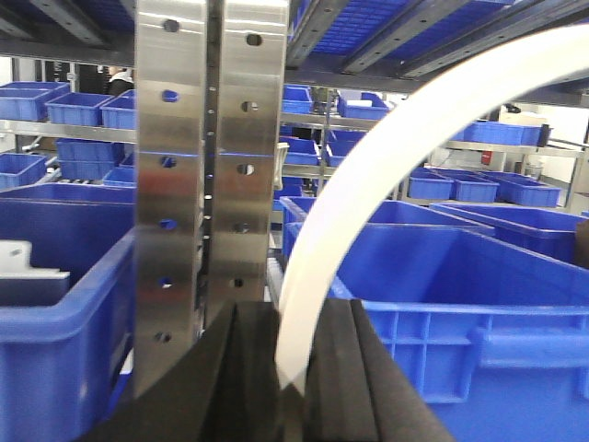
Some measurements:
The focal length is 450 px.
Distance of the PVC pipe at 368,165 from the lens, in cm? About 9.7 centimetres.
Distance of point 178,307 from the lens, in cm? About 37.0 centimetres.
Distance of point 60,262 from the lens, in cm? About 70.3 centimetres.
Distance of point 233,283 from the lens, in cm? About 39.2 centimetres.
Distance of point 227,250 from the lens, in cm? About 37.7 centimetres.
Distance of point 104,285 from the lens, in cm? About 32.9 centimetres.
